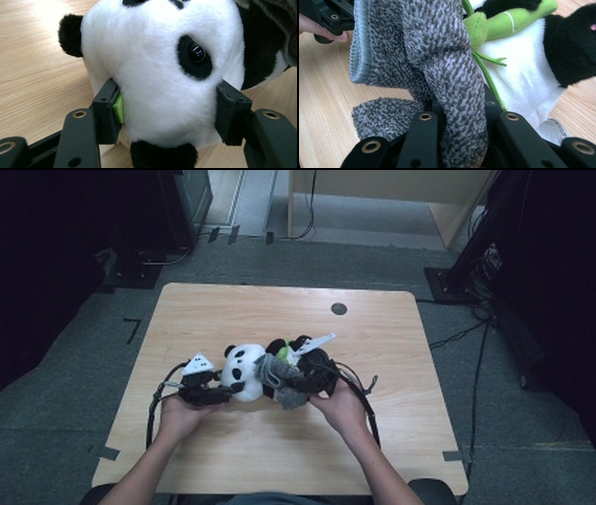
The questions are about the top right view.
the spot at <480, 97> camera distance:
0.074 m
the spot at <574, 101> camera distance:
0.187 m
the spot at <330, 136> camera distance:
0.215 m
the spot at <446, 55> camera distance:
0.071 m
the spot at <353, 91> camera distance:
0.234 m
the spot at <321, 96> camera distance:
0.239 m
